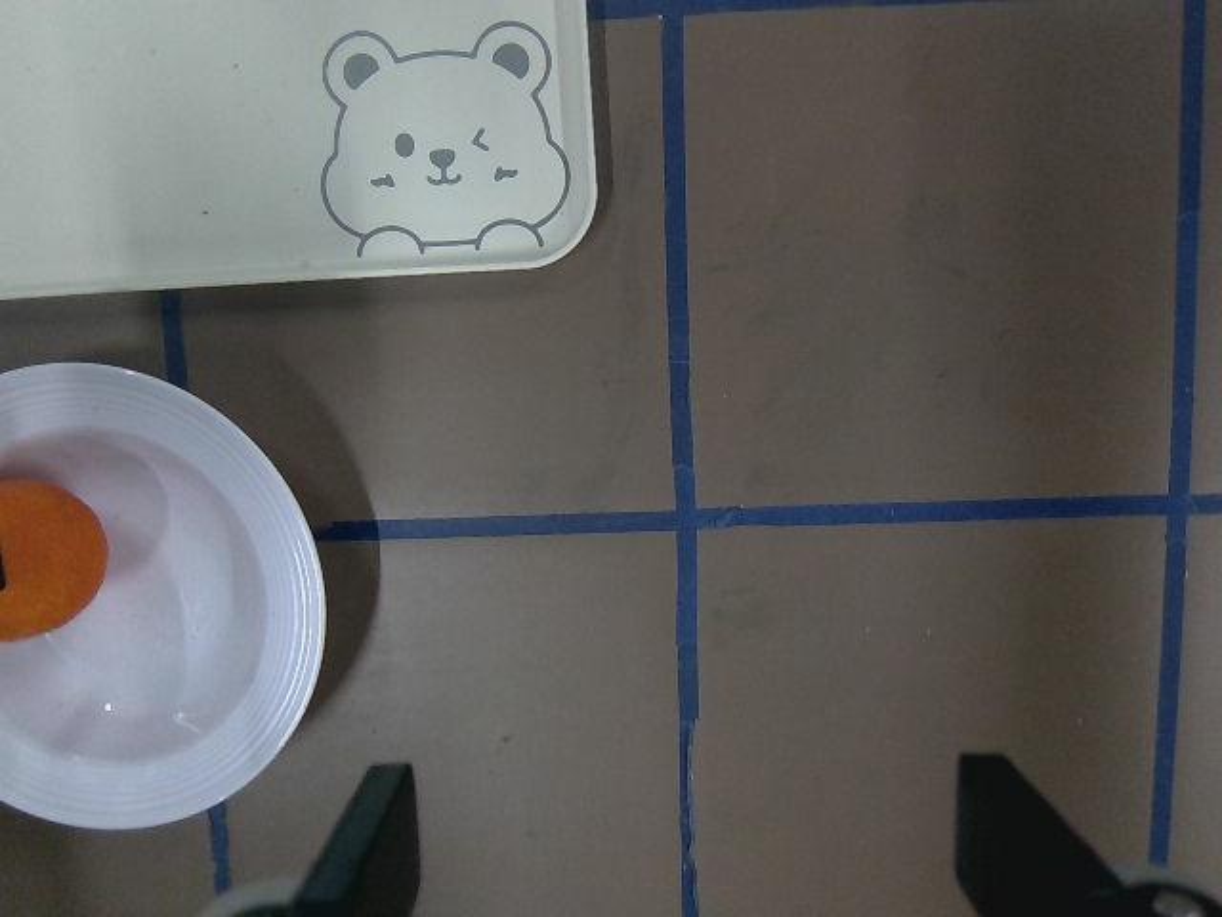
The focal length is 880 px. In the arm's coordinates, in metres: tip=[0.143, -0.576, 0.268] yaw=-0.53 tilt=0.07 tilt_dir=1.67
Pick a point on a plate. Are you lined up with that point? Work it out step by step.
Plate: pixel (142, 711)
Spot straight below the gripper: (664, 556)
Offset right in the picture ≈ -0.258 m
Offset up in the picture ≈ -0.074 m
Picture right, in the arm's axes = (cos(yaw), sin(yaw)) = (cos(-0.53), sin(-0.53)) = (0.863, -0.506)
Picture up, in the arm's axes = (-sin(yaw), cos(yaw)) = (0.506, 0.863)
Move = offset right * picture right + offset up * picture up = -0.258 * (0.863, -0.506) + (-0.074) * (0.506, 0.863) = (-0.260, 0.067) m
Goal = tip + move = (0.143, -0.576) + (-0.260, 0.067) = (-0.117, -0.509) m
Length of the move = sqrt((-0.260)^2 + 0.067^2) = 0.268 m
Lined up (within 0.02 m)? 0.268 >= 0.02, so no
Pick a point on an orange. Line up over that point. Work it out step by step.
Orange: pixel (52, 539)
Spot straight below the gripper: (664, 556)
Offset right in the picture ≈ -0.262 m
Offset up in the picture ≈ 0.019 m
Picture right, in the arm's axes = (cos(yaw), sin(yaw)) = (cos(-0.53), sin(-0.53)) = (0.863, -0.506)
Picture up, in the arm's axes = (-sin(yaw), cos(yaw)) = (0.506, 0.863)
Move = offset right * picture right + offset up * picture up = -0.262 * (0.863, -0.506) + 0.019 * (0.506, 0.863) = (-0.216, 0.149) m
Goal = tip + move = (0.143, -0.576) + (-0.216, 0.149) = (-0.073, -0.427) m
Length of the move = sqrt((-0.216)^2 + 0.149^2) = 0.262 m
Lined up before the move (within 0.02 m)? 0.262 >= 0.02, so no
